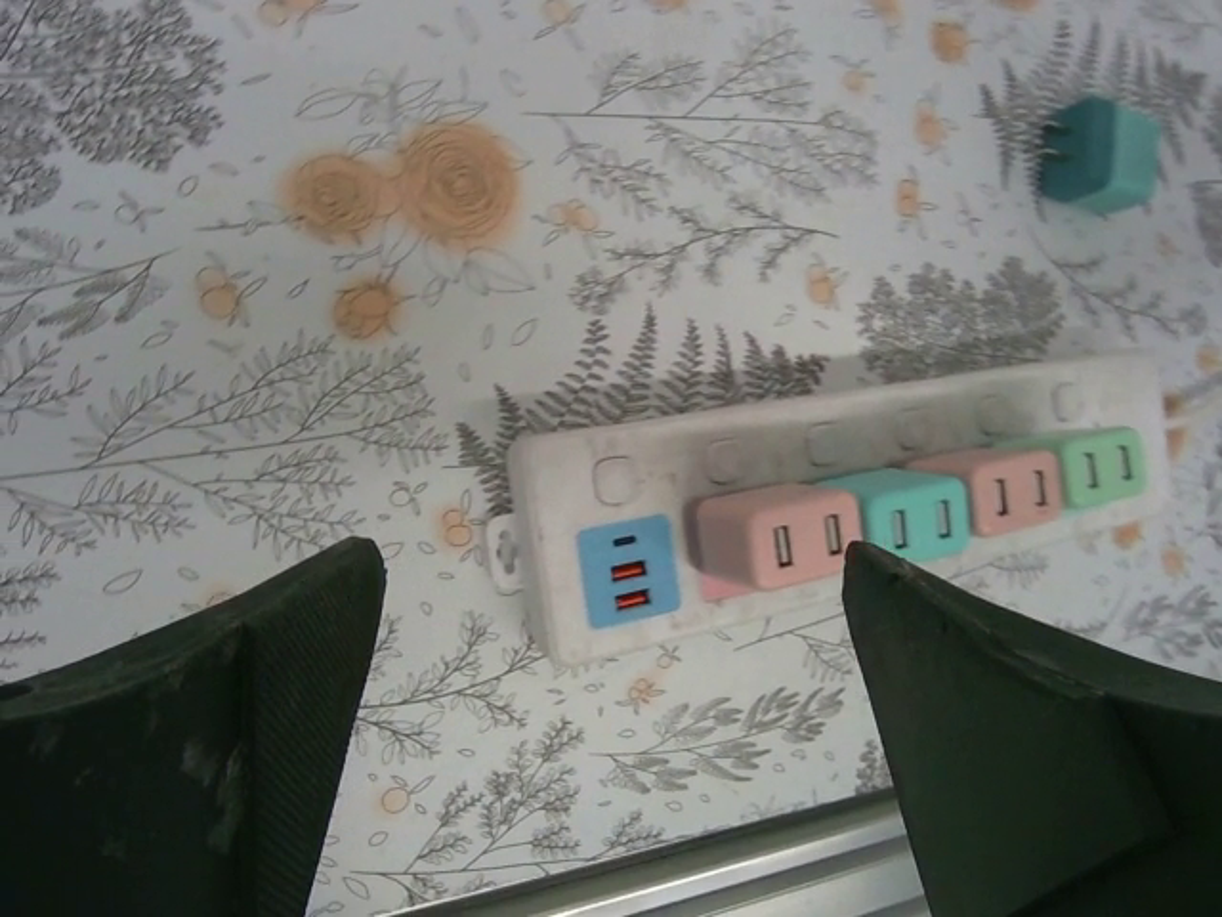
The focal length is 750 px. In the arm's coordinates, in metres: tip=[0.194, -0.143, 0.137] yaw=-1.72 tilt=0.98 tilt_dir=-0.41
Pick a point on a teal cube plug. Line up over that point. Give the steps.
Teal cube plug: at (907, 516)
Going straight down, the gripper lands at: (486, 532)
Offset right in the image ≈ 0.117 m
Offset up in the image ≈ 0.007 m
Image right, in the arm's axes = (cos(yaw), sin(yaw)) = (cos(-1.72), sin(-1.72)) = (-0.149, -0.989)
Image up, in the arm's axes = (-sin(yaw), cos(yaw)) = (0.989, -0.149)
Move = offset right · image right + offset up · image up = 0.117 · (-0.149, -0.989) + 0.007 · (0.989, -0.149) = (-0.011, -0.117) m
New position = tip + move = (0.194, -0.143) + (-0.011, -0.117) = (0.183, -0.260) m
Distance to move = √((-0.011)² + (-0.117)²) = 0.118 m
Lined up to begin with (within 0.02 m)? 0.118 ≥ 0.02, so no
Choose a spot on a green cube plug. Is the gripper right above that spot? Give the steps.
Green cube plug: at (1104, 465)
Going straight down, the gripper lands at: (486, 532)
Offset right in the image ≈ 0.205 m
Offset up in the image ≈ 0.025 m
Image right, in the arm's axes = (cos(yaw), sin(yaw)) = (cos(-1.72), sin(-1.72)) = (-0.149, -0.989)
Image up, in the arm's axes = (-sin(yaw), cos(yaw)) = (0.989, -0.149)
Move = offset right · image right + offset up · image up = 0.205 · (-0.149, -0.989) + 0.025 · (0.989, -0.149) = (-0.006, -0.206) m
New position = tip + move = (0.194, -0.143) + (-0.006, -0.206) = (0.188, -0.349) m
Distance to move = √((-0.006)² + (-0.206)²) = 0.206 m
Lined up (within 0.02 m)? 0.206 ≥ 0.02, so no
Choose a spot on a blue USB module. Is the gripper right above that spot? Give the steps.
Blue USB module: at (627, 570)
Going straight down, the gripper lands at: (486, 532)
Offset right in the image ≈ 0.042 m
Offset up in the image ≈ -0.012 m
Image right, in the arm's axes = (cos(yaw), sin(yaw)) = (cos(-1.72), sin(-1.72)) = (-0.149, -0.989)
Image up, in the arm's axes = (-sin(yaw), cos(yaw)) = (0.989, -0.149)
Move = offset right · image right + offset up · image up = 0.042 · (-0.149, -0.989) + (-0.012) · (0.989, -0.149) = (-0.018, -0.040) m
New position = tip + move = (0.194, -0.143) + (-0.018, -0.040) = (0.176, -0.183) m
Distance to move = √((-0.018)² + (-0.040)²) = 0.044 m
Lined up (within 0.02 m)? 0.044 ≥ 0.02, so no
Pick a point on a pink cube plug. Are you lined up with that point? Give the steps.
Pink cube plug: at (774, 539)
Going straight down, the gripper lands at: (486, 532)
Offset right in the image ≈ 0.070 m
Offset up in the image ≈ 0.000 m
Image right, in the arm's axes = (cos(yaw), sin(yaw)) = (cos(-1.72), sin(-1.72)) = (-0.149, -0.989)
Image up, in the arm's axes = (-sin(yaw), cos(yaw)) = (0.989, -0.149)
Move = offset right · image right + offset up · image up = 0.070 · (-0.149, -0.989) + 0.000 · (0.989, -0.149) = (-0.010, -0.069) m
New position = tip + move = (0.194, -0.143) + (-0.010, -0.069) = (0.184, -0.212) m
Distance to move = √((-0.010)² + (-0.069)²) = 0.070 m
Lined up (within 0.02 m)? 0.070 ≥ 0.02, so no
